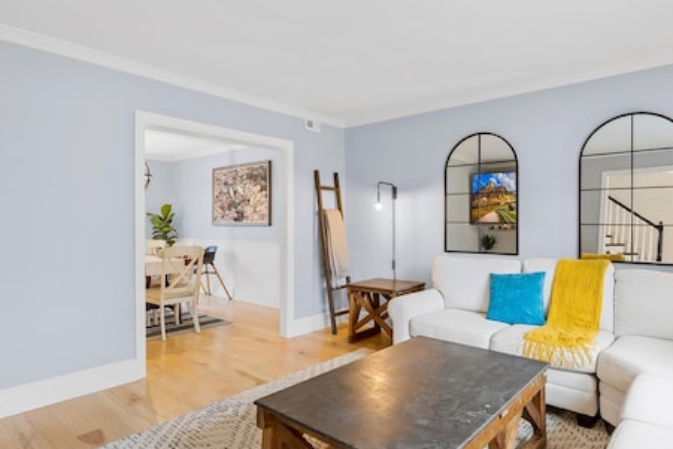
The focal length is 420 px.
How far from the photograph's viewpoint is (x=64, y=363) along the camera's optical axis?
9.18 feet

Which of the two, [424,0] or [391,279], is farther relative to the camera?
[391,279]

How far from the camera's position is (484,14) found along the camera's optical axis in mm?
2347

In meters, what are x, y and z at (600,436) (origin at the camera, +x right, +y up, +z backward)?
(1.45, -1.16, -2.22)

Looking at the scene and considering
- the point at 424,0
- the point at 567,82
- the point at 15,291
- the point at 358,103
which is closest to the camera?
the point at 424,0

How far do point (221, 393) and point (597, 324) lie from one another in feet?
8.40

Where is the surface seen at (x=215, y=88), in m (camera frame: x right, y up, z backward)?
(-1.02, 1.15, -3.60)

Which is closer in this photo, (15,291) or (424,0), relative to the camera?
(424,0)

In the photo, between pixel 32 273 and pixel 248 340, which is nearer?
pixel 32 273

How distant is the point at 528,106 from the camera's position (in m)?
3.51

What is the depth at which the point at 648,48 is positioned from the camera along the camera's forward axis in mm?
2764

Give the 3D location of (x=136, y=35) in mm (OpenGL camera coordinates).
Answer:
(-1231, 1168, -2640)

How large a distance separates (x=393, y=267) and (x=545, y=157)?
183cm

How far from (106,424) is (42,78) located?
2172 millimetres

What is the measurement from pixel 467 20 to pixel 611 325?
2.16 m

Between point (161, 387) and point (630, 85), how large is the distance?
4050mm

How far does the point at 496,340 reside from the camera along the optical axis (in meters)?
2.66

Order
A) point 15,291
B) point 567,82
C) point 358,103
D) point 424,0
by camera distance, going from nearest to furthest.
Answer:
point 424,0
point 15,291
point 567,82
point 358,103

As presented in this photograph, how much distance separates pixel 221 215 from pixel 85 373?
382cm

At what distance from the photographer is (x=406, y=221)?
171 inches

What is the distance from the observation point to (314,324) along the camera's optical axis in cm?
450

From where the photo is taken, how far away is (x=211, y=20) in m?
2.44

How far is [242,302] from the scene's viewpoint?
20.2ft
